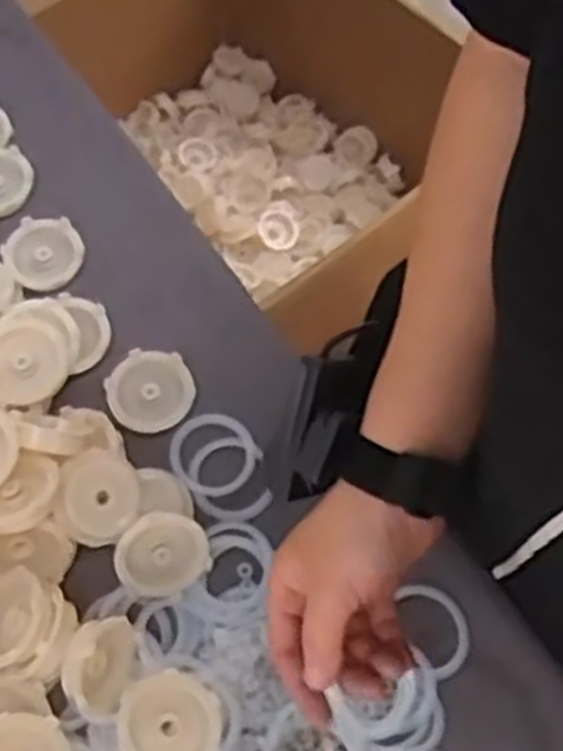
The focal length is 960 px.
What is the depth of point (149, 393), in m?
0.603
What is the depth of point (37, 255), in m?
0.651
